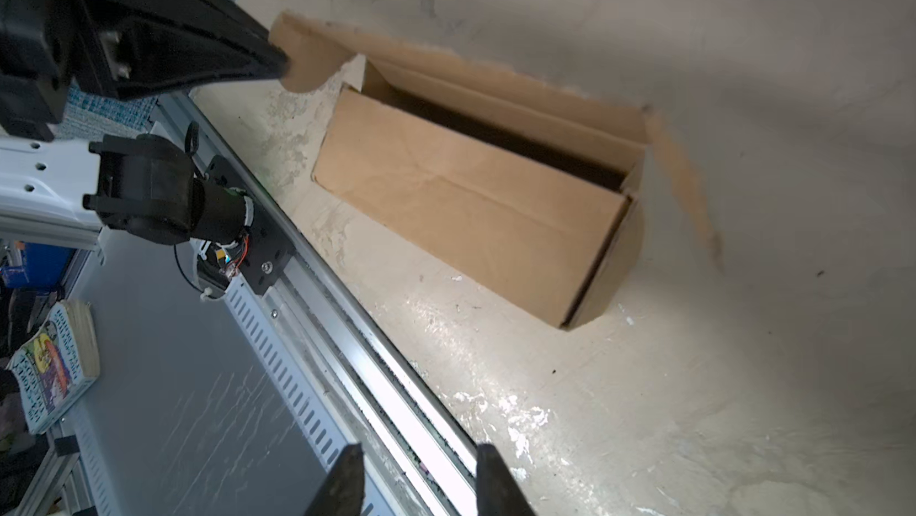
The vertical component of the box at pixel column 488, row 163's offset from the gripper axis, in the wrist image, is 5.1 centimetres up.
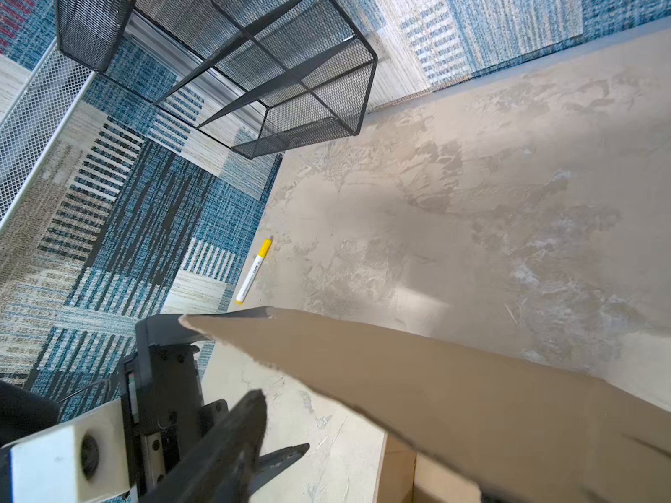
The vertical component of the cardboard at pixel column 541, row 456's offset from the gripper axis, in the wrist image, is 2.3 centimetres down.
